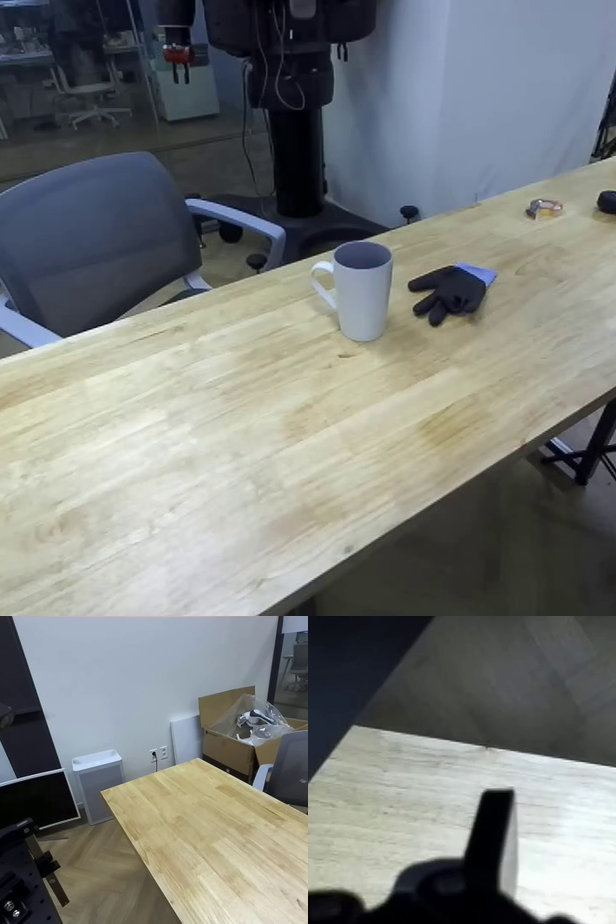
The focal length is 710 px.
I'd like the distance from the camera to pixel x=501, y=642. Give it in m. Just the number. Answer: 1.38
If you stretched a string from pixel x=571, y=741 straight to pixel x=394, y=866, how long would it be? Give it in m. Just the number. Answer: 0.75
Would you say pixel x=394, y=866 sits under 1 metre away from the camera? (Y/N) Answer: Y
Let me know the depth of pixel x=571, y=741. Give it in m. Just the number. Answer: 1.41
